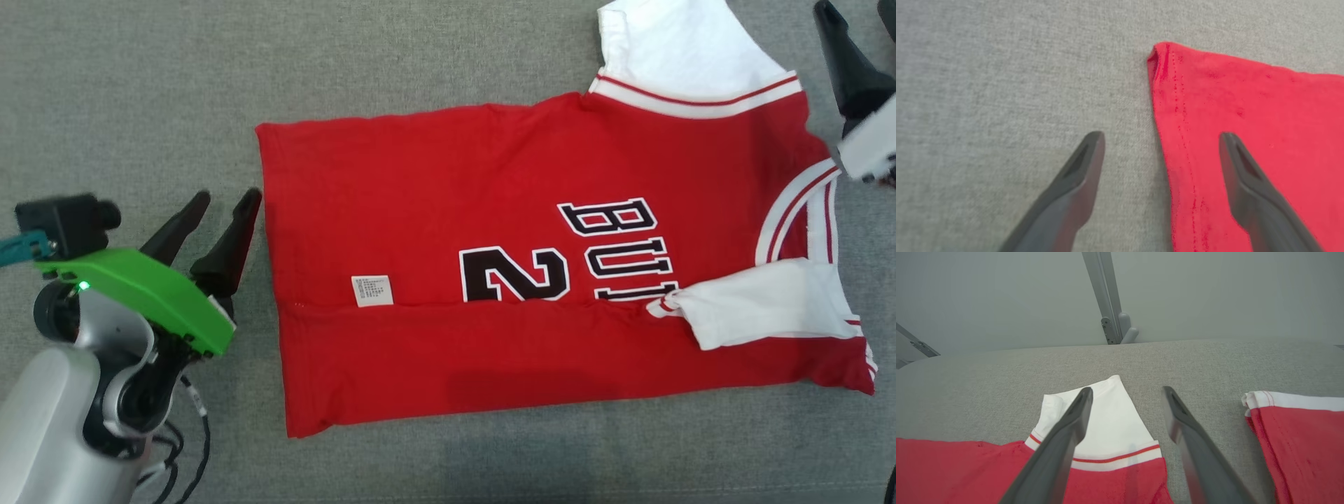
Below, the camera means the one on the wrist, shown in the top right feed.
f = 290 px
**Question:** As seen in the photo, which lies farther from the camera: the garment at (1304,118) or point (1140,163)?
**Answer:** the garment at (1304,118)

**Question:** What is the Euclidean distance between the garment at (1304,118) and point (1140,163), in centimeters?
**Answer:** roughly 12.5 cm

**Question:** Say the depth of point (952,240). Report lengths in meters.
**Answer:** roughly 0.114 m

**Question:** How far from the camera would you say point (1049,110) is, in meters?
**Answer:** roughly 0.141 m

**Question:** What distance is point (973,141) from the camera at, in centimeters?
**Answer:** roughly 12.8 cm

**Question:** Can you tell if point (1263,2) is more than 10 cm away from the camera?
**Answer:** yes

